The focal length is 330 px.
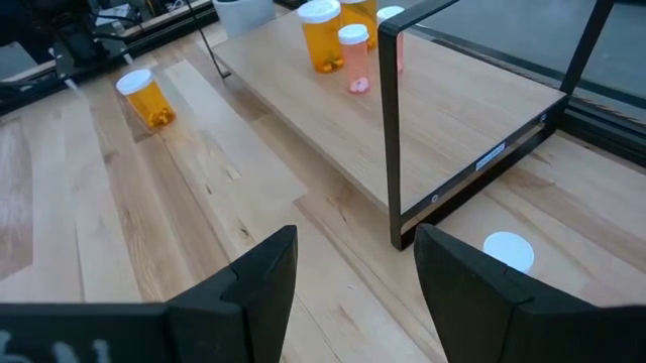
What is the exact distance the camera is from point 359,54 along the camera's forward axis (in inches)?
12.34

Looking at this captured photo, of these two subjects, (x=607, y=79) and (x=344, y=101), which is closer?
(x=344, y=101)

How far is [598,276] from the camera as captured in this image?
22.5cm

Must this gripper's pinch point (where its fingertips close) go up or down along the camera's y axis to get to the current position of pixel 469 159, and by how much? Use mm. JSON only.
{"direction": "up", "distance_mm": 36}

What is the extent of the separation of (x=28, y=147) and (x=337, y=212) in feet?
1.610

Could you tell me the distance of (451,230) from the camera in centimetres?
26.9

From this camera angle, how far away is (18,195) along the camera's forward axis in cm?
40.6

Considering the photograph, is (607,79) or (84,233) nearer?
(84,233)

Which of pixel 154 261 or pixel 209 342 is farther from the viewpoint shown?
pixel 154 261

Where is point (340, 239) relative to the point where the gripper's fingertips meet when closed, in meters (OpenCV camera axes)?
(0.001, 0.030, 0.173)

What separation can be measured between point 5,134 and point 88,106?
5.10 inches

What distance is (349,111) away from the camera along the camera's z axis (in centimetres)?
32.3

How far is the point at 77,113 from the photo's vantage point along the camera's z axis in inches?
20.67

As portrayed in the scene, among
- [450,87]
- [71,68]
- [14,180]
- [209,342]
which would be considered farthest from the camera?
[71,68]

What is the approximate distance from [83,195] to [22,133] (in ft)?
0.808

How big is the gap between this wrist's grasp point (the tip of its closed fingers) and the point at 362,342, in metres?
0.147

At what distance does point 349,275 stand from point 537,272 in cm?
13.6

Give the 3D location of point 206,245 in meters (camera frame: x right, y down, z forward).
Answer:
(-0.112, 0.058, 0.303)

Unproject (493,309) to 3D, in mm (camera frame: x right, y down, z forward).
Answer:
(32, 24, 63)

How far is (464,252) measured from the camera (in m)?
0.081

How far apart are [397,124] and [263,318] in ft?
0.421

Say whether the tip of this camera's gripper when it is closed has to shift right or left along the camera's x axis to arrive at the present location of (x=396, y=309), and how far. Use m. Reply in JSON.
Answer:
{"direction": "right", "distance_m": 0.039}

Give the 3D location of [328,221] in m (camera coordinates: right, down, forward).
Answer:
(0.001, 0.035, 0.297)

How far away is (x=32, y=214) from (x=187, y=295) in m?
0.446

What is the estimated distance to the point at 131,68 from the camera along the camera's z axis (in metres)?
0.606

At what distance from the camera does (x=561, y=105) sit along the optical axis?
0.291 metres

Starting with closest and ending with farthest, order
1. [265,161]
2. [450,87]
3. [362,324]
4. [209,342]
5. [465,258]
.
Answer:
1. [209,342]
2. [465,258]
3. [362,324]
4. [450,87]
5. [265,161]
